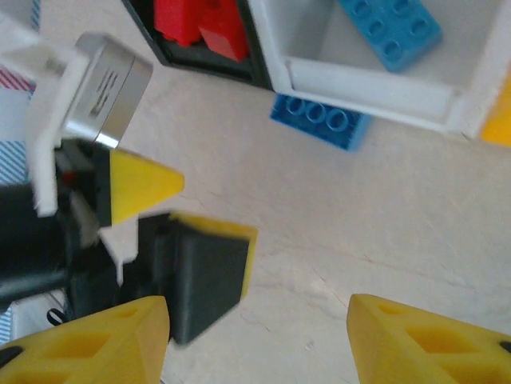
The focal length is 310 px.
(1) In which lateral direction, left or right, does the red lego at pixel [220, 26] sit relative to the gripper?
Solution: left
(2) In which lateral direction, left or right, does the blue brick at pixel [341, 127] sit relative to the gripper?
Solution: right
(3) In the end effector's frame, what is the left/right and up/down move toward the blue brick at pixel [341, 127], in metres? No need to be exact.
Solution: 0.06 m right, 0.02 m up
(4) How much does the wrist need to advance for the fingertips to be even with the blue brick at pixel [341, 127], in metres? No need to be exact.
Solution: 0.13 m
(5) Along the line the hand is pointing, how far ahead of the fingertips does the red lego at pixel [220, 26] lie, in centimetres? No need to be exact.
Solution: 15 cm
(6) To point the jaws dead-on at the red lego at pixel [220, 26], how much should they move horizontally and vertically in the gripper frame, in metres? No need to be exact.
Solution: 0.02 m left, 0.08 m up
